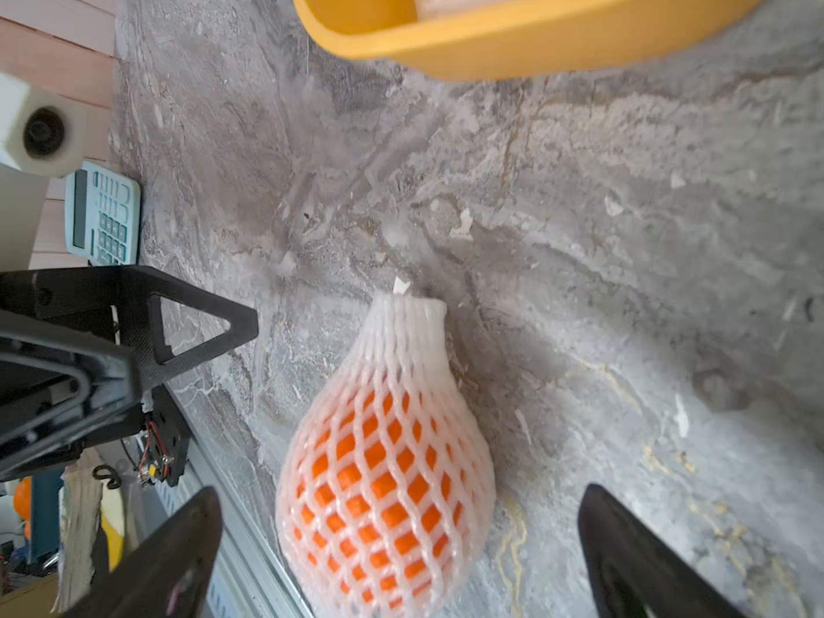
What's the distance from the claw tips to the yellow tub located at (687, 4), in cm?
13.3 centimetres
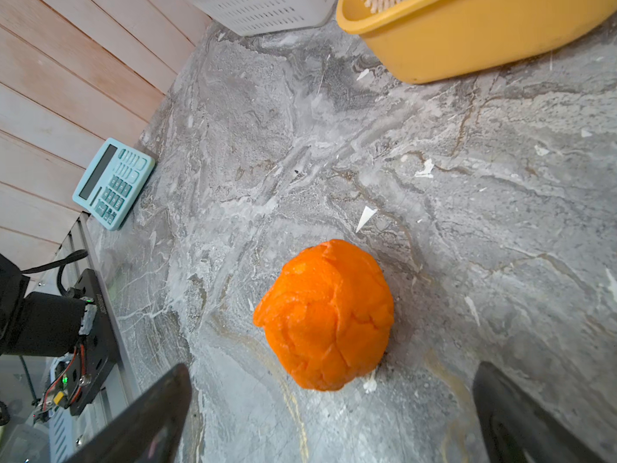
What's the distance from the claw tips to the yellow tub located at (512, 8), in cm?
17.8 centimetres
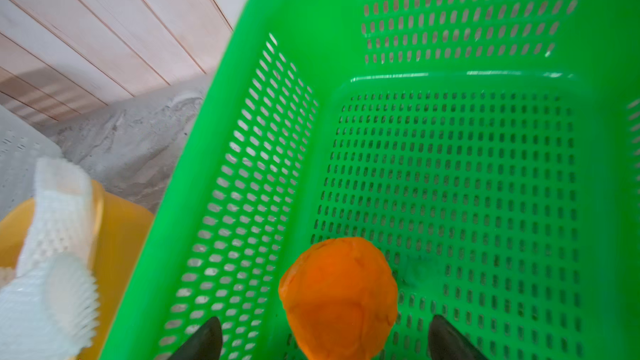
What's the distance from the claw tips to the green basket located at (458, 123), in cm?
16.3 centimetres
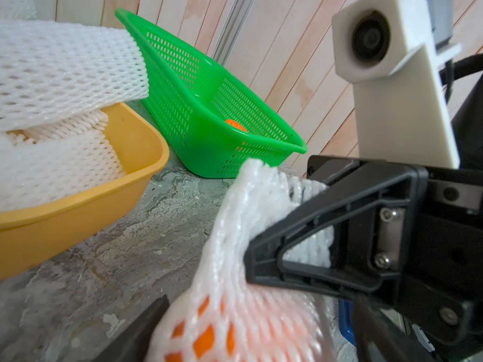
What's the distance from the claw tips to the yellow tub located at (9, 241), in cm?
11.8 centimetres
